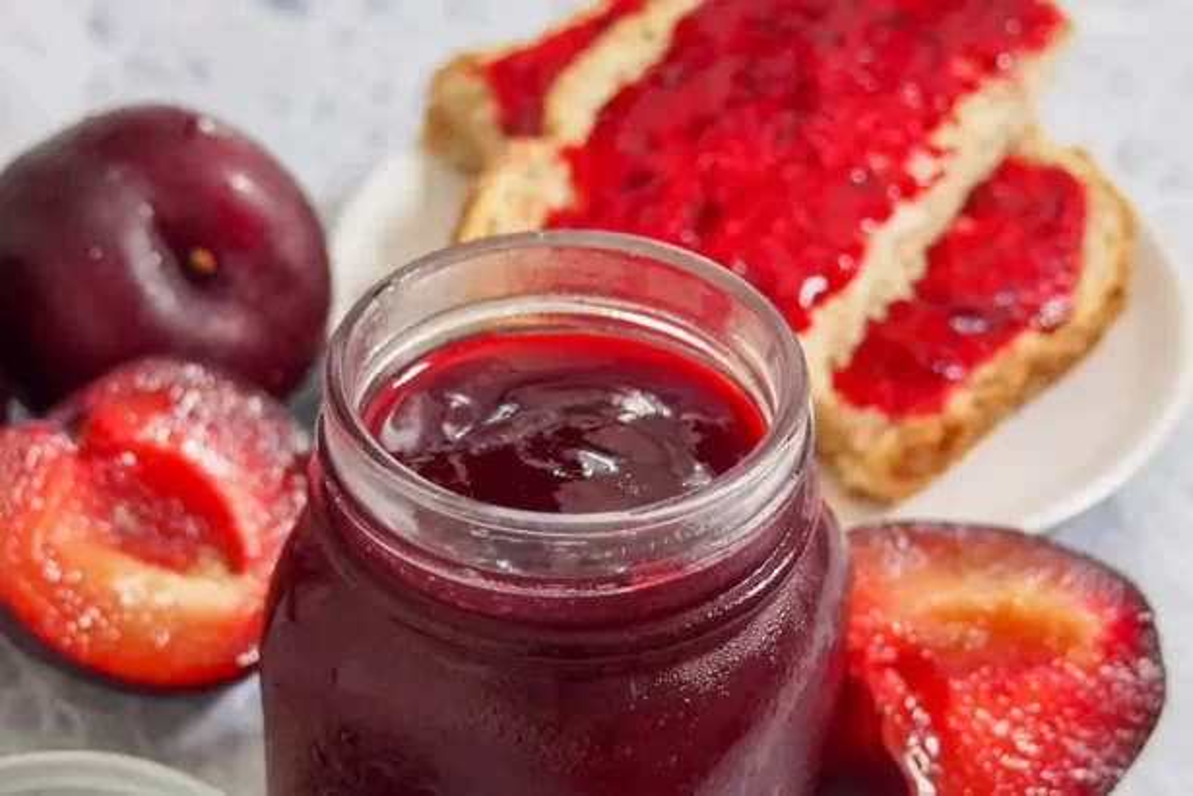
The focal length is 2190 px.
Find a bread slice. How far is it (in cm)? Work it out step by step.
Position in the image: (1005, 373)
Edge pixels: (854, 490), (1129, 210)
Apparent size = sqrt((1129 - 854)^2 + (490 - 210)^2) = 392 px
Real size: about 7.9 cm
Depth = focal length * real size / apparent size = 2190 * 7.9 / 392 = 44.1 cm
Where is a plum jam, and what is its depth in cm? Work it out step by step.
Position in the image: (567, 422)
Edge pixels: (373, 414), (765, 426)
Apparent size = sqrt((765 - 373)^2 + (426 - 414)^2) = 392 px
Real size: about 5.7 cm
Depth = focal length * real size / apparent size = 2190 * 5.7 / 392 = 31.8 cm
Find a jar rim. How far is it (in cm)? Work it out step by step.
Position in the image: (580, 521)
Edge pixels: (324, 393), (806, 397)
Apparent size = sqrt((806 - 324)^2 + (397 - 393)^2) = 482 px
Real size: about 6.6 cm
Depth = focal length * real size / apparent size = 2190 * 6.6 / 482 = 30.0 cm
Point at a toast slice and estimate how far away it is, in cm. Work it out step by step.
Position in the image: (982, 323)
Edge pixels: (842, 482), (1106, 179)
Apparent size = sqrt((1106 - 842)^2 + (482 - 179)^2) = 402 px
Real size: about 8.3 cm
Depth = focal length * real size / apparent size = 2190 * 8.3 / 402 = 45.2 cm
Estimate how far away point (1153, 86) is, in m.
0.581
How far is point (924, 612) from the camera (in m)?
0.362
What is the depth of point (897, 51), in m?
0.492
